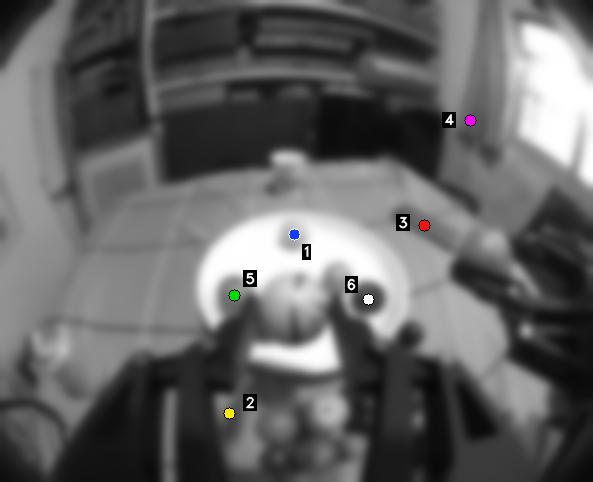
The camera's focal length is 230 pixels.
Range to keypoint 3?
about 40.1 centimeters

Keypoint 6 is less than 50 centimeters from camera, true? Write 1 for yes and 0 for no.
1

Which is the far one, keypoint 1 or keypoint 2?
keypoint 1

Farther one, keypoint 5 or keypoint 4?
keypoint 4

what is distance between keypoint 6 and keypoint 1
about 14.1 centimeters

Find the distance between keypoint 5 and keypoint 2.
about 12.5 centimeters

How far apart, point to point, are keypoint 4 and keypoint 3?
about 132.1 centimeters

